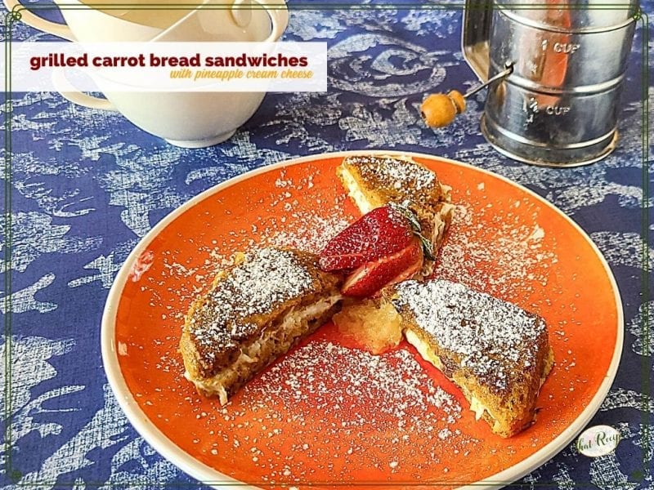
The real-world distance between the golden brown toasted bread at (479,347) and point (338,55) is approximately 28.4 centimeters.
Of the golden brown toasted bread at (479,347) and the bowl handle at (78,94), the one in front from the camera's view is the golden brown toasted bread.
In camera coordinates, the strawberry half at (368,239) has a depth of 48.3 centimeters.
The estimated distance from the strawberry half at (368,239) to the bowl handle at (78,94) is 19.2 centimeters.
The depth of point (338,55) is 67.2 centimeters.
